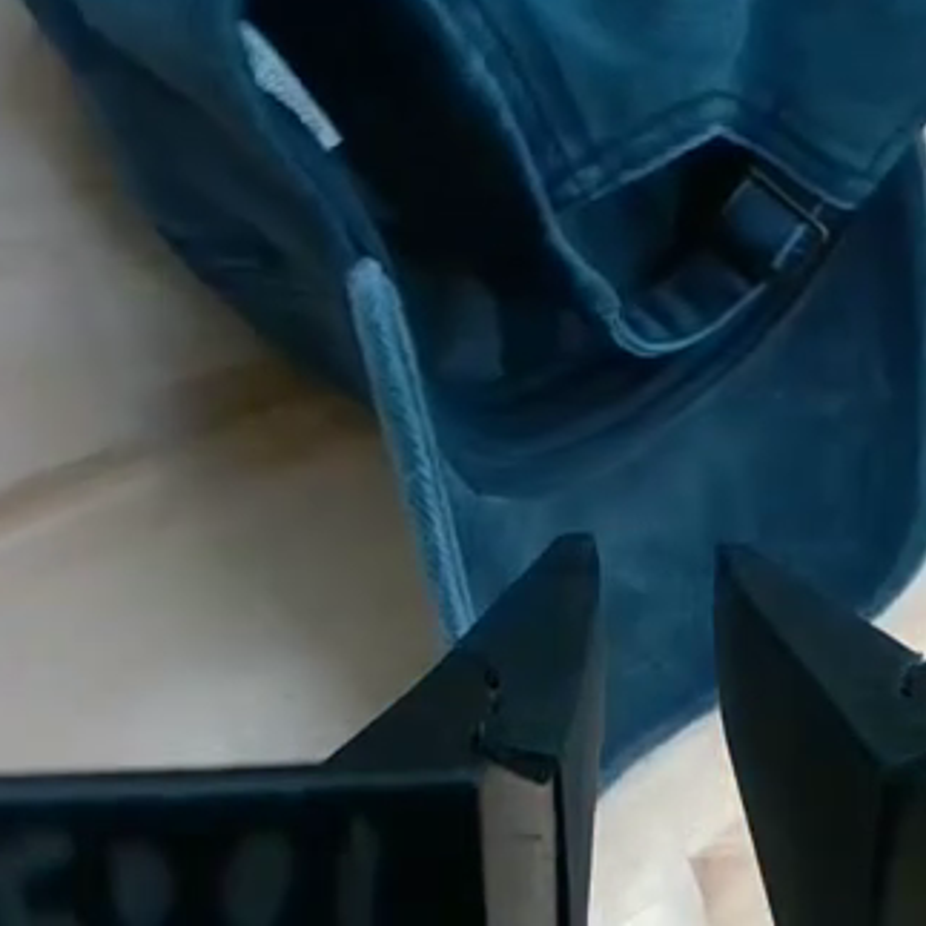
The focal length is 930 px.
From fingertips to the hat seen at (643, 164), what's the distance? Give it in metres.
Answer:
0.084
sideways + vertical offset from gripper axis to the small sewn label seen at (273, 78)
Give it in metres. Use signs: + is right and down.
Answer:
-0.045, -0.056
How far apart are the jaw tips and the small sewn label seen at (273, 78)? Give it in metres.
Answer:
0.073
